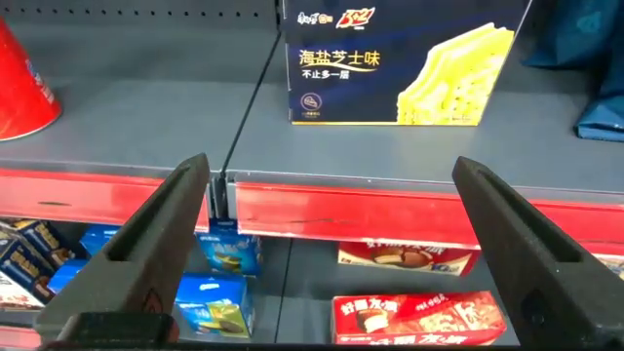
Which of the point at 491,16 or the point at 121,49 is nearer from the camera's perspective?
the point at 491,16

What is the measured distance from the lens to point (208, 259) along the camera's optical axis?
58.5 centimetres

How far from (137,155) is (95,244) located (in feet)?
1.366

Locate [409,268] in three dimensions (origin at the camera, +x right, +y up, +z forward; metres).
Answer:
(0.194, -0.183, 0.620)

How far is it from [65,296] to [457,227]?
0.770 feet

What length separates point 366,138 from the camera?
0.869 ft

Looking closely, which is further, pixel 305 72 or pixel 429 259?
pixel 429 259

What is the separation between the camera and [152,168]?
0.241m

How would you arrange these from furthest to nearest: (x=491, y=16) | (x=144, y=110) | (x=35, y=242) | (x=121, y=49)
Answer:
(x=35, y=242) → (x=121, y=49) → (x=144, y=110) → (x=491, y=16)

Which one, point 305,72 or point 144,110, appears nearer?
point 305,72

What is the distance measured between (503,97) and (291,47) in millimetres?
223

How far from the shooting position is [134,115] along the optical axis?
29.3 cm

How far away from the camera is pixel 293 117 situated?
27.4 centimetres

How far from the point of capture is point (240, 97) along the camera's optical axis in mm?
313

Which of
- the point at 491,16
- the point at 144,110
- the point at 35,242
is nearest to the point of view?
the point at 491,16

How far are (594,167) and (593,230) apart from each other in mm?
48

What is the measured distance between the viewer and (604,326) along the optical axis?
6.1 centimetres

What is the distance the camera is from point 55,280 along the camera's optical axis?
50.0 centimetres

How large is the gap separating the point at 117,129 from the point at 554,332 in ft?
1.031

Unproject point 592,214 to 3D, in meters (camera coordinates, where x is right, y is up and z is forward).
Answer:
(0.200, -0.028, 0.224)

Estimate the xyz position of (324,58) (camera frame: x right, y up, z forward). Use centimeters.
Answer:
(1.0, 8.8, 23.8)

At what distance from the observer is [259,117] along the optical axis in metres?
0.289

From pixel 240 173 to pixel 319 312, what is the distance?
421 mm
